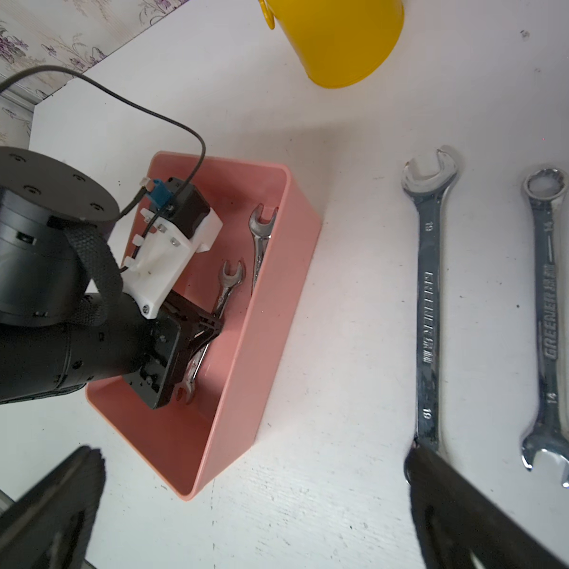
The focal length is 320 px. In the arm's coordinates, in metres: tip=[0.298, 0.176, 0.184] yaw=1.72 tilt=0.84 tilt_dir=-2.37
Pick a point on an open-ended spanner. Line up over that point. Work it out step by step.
Open-ended spanner: at (545, 437)
Spot straight below the gripper: (375, 394)
Offset right in the picture ~ 0.096 m
Offset up in the picture ~ -0.016 m
Picture right, in the arm's axes = (cos(yaw), sin(yaw)) = (cos(1.72), sin(1.72)) = (-0.149, 0.989)
Picture up, in the arm's axes = (-sin(yaw), cos(yaw)) = (-0.989, -0.149)
Move = offset right * picture right + offset up * picture up = 0.096 * (-0.149, 0.989) + (-0.016) * (-0.989, -0.149) = (0.002, 0.097) m
Target = tip + move = (0.298, 0.176) + (0.002, 0.097) = (0.300, 0.273) m
Length of the move = sqrt(0.002**2 + 0.097**2) = 0.097 m
Lined up to begin with (within 0.02 m)? 0.097 >= 0.02, so no
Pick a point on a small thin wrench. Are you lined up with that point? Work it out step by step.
Small thin wrench: at (261, 230)
Spot straight below the gripper: (375, 394)
Offset right in the picture ~ -0.095 m
Offset up in the picture ~ 0.138 m
Picture right, in the arm's axes = (cos(yaw), sin(yaw)) = (cos(1.72), sin(1.72)) = (-0.149, 0.989)
Picture up, in the arm's axes = (-sin(yaw), cos(yaw)) = (-0.989, -0.149)
Move = offset right * picture right + offset up * picture up = -0.095 * (-0.149, 0.989) + 0.138 * (-0.989, -0.149) = (-0.122, -0.115) m
Target = tip + move = (0.298, 0.176) + (-0.122, -0.115) = (0.176, 0.061) m
Length of the move = sqrt((-0.122)**2 + (-0.115)**2) = 0.168 m
Lined up (within 0.02 m)? 0.168 >= 0.02, so no
